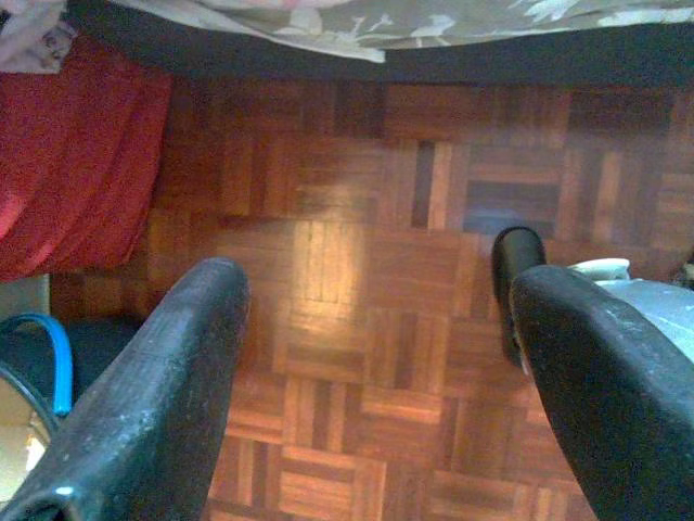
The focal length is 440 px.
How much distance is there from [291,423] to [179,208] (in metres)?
0.402

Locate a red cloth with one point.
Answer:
[76,163]

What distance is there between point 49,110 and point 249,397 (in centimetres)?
50.3

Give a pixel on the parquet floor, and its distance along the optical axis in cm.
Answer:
(358, 272), 68.9 cm

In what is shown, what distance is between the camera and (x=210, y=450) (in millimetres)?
73

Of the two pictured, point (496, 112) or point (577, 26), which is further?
point (496, 112)

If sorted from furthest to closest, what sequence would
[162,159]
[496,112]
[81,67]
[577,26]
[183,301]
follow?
[162,159]
[496,112]
[81,67]
[577,26]
[183,301]

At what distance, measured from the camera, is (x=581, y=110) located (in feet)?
1.995

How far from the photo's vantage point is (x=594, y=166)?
0.614 m

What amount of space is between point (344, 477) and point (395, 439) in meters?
0.112

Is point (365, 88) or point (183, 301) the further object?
point (365, 88)

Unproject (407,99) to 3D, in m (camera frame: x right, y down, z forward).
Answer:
(0.087, -0.236, 0.645)

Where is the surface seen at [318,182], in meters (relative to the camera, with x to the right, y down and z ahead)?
(-0.046, -0.120, 0.683)

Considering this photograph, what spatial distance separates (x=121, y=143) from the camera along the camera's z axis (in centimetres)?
62.7

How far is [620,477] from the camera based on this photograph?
66mm

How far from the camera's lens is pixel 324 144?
0.675 meters

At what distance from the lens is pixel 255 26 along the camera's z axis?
0.400 meters

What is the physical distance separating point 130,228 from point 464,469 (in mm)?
654

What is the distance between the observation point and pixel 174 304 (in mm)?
74
